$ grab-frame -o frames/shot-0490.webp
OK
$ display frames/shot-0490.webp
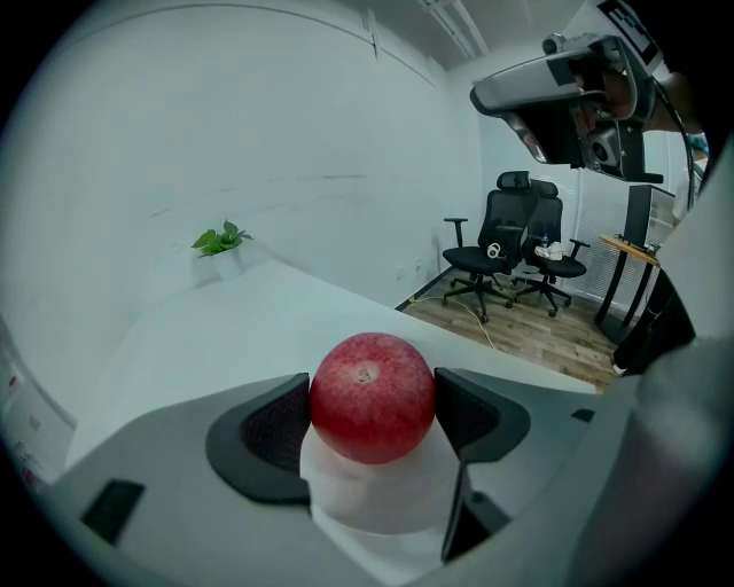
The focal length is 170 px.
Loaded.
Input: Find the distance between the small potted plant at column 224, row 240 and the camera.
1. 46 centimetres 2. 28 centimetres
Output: 1
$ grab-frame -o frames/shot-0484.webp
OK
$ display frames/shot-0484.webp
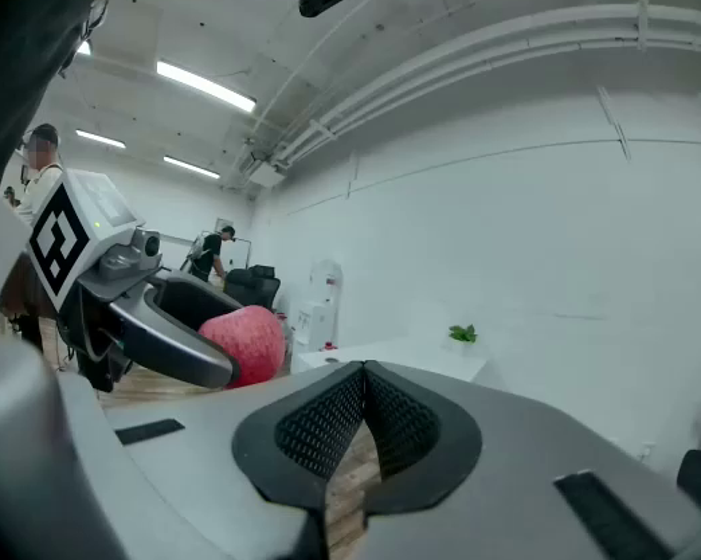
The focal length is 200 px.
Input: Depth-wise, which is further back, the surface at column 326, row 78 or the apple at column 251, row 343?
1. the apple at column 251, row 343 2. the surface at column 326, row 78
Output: 2
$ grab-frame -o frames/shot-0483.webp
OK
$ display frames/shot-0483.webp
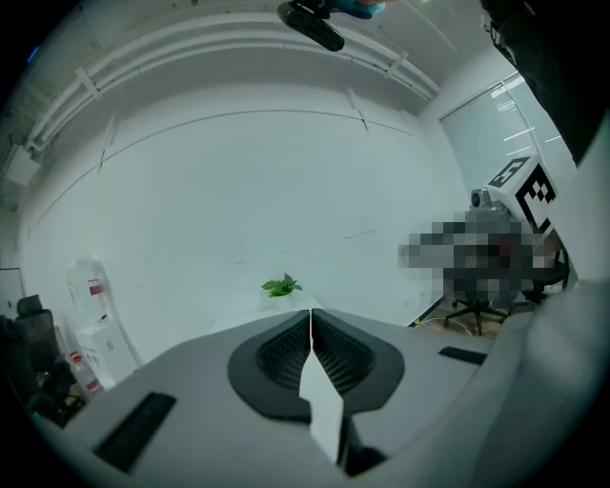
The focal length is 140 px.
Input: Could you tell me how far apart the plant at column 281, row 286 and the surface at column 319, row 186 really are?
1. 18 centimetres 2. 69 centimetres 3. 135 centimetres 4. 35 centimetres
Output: 2
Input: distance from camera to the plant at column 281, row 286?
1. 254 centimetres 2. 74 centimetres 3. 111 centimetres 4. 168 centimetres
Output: 2
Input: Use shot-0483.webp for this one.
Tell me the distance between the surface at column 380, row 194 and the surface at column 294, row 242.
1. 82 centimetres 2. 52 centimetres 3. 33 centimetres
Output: 1
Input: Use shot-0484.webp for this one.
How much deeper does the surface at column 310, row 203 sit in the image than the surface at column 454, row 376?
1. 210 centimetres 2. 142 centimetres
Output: 1
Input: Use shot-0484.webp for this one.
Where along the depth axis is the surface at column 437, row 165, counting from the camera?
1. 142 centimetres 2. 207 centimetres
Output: 1
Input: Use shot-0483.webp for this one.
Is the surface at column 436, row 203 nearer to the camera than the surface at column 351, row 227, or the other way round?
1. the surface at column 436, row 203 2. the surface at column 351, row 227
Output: 2
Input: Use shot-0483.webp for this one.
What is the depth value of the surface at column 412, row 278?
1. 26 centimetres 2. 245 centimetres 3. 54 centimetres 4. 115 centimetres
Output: 4
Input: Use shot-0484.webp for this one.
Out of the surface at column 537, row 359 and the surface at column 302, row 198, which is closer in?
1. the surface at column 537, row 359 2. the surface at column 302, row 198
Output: 1
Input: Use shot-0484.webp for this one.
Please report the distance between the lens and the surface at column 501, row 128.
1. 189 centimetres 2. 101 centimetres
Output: 2
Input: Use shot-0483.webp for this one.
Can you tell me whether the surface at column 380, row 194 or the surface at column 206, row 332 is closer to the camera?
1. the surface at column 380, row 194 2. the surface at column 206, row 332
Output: 2
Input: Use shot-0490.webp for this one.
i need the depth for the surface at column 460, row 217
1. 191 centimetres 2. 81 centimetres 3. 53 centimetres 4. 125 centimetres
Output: 1
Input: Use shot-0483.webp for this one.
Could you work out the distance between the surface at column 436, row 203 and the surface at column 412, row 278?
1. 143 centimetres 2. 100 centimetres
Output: 2
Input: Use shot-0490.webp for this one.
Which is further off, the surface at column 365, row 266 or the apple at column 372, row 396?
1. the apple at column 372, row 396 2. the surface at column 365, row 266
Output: 2
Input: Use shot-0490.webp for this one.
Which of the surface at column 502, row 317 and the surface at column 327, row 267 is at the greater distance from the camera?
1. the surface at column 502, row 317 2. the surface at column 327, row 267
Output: 1
